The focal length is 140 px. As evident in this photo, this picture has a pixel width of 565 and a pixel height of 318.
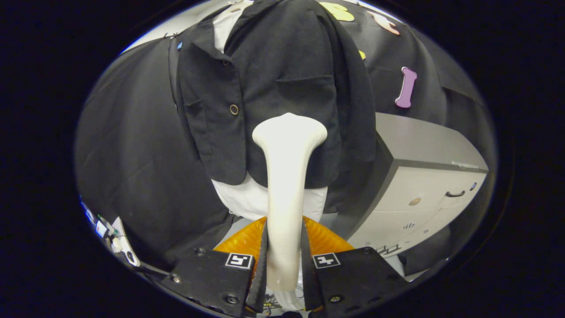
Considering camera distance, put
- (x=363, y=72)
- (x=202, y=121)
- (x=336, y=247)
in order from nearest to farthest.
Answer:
(x=336, y=247) < (x=363, y=72) < (x=202, y=121)

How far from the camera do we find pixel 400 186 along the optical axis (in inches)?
8.73

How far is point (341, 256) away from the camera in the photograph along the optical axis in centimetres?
6.1

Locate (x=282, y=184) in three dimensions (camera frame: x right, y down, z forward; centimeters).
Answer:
(-0.4, 2.4, 12.9)

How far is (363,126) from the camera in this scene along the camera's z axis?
0.801 ft

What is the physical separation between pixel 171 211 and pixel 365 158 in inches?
47.83

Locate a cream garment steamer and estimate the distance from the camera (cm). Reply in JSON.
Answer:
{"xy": [287, 176], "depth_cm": 13.1}

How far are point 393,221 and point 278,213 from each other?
39.6 cm

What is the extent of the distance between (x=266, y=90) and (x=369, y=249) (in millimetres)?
288

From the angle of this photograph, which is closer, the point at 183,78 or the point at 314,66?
the point at 314,66

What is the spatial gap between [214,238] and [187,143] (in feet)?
3.83

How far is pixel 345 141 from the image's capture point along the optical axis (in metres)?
0.30

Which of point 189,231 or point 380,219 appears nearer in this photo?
point 380,219

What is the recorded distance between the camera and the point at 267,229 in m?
0.11

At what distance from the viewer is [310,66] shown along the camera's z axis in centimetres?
19.5

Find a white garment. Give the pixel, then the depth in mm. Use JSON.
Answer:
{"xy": [247, 198], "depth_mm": 404}

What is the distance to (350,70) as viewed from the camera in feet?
0.64

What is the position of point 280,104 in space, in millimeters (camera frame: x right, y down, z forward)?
(-10, -120, 243)

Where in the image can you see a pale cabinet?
[423, 185]

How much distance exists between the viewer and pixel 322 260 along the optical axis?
6.0cm

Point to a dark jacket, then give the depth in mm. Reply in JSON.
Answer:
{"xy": [282, 88], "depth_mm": 225}
